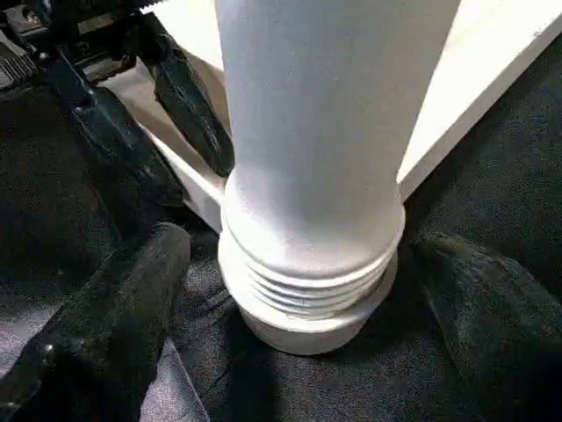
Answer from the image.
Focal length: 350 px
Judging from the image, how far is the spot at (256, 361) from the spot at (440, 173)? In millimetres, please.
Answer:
roughly 151 mm
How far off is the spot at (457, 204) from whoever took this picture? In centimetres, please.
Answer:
roughly 19.8 cm
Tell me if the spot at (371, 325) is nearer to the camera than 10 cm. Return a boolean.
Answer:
false
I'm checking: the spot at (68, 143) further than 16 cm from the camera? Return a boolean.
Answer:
true
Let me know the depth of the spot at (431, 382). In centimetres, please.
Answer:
roughly 14.5 cm
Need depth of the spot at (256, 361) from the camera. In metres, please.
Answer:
roughly 0.152 m
